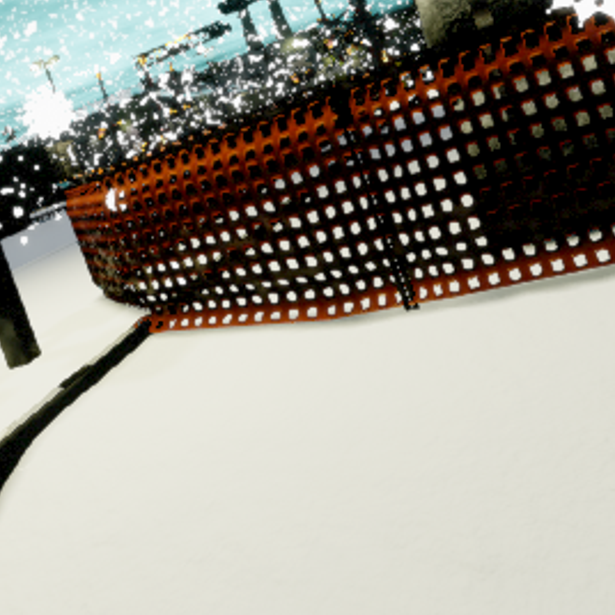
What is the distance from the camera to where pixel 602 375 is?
281 centimetres

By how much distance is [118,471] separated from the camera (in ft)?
11.0

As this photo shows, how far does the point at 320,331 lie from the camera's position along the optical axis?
4158 millimetres

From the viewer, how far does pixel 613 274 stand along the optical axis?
3.71 meters

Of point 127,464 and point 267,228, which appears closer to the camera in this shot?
point 127,464

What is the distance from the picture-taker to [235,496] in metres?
2.76

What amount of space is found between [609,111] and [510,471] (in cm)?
248

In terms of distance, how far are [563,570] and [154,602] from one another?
1.22 metres

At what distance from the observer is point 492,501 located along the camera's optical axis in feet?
7.62

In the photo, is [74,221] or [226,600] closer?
[226,600]

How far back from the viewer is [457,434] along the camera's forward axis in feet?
8.84

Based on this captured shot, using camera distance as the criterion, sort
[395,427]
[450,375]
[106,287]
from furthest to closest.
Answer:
1. [106,287]
2. [450,375]
3. [395,427]

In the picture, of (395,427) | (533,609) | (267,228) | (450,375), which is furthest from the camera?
(267,228)

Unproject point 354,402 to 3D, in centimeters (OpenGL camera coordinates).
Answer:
(15, -35, -317)

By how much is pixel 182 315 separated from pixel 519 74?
8.51 ft

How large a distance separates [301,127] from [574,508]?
2328 millimetres

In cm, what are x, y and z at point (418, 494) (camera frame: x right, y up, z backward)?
(30, -53, -246)

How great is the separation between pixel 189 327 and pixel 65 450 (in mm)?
1449

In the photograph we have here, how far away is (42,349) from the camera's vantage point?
16.7 feet

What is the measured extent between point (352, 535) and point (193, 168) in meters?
2.57

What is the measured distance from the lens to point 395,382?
3.24m

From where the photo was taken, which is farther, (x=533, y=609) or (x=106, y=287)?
(x=106, y=287)

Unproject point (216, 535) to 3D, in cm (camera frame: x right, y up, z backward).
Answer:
(-33, -74, -262)
